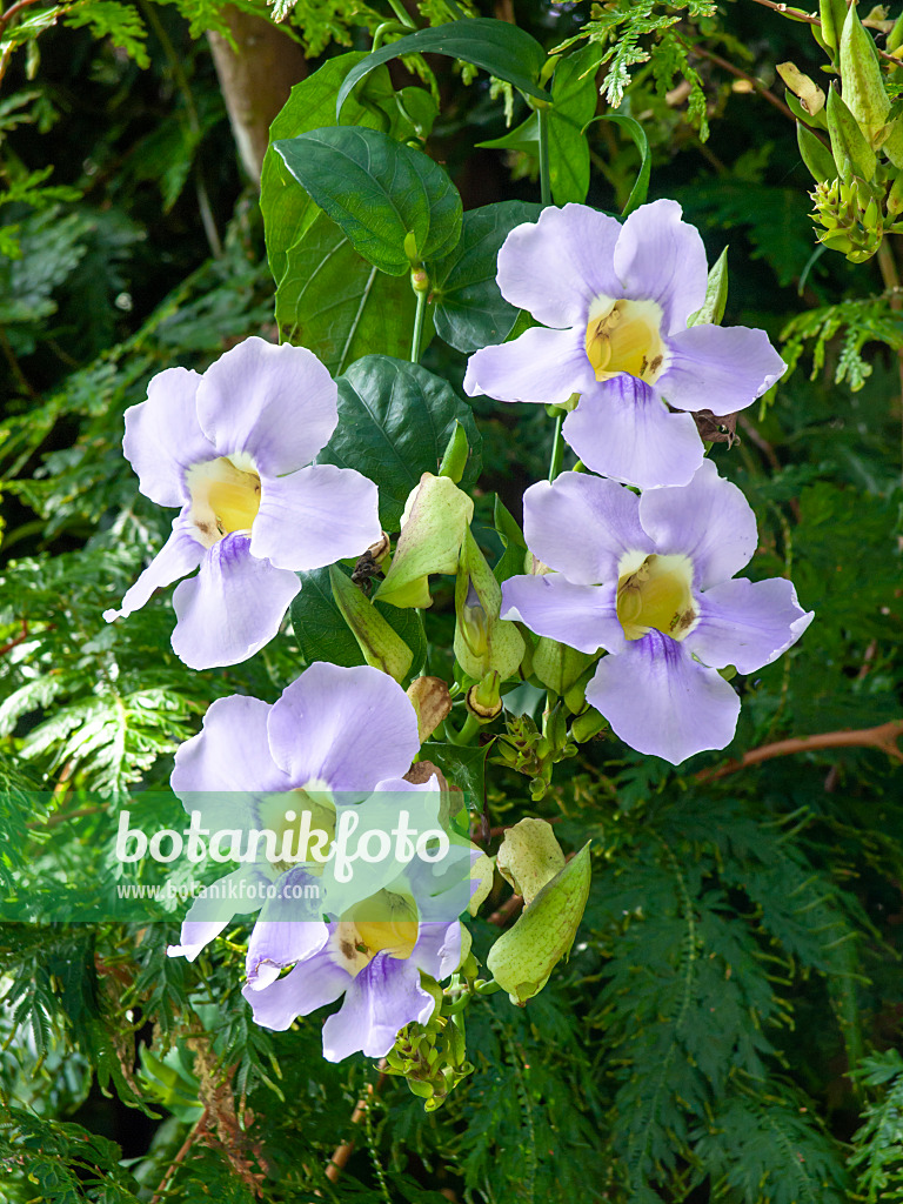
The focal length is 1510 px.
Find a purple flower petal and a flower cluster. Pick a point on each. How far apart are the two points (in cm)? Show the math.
Purple flower petal: pixel (343, 728), depth ≈ 31.2 cm
Flower cluster: pixel (569, 599), depth ≈ 32.2 cm
Offset in the image plane ≈ 5.5 cm
Depth offset = 32.2 − 31.2 = 1.0 cm
Distance = √(offset in the image plane² + depth offset²) = √(5.5² + 1.0²) = 5.6 cm
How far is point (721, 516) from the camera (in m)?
0.332
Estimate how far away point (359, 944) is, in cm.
33.3
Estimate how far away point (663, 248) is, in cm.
32.4
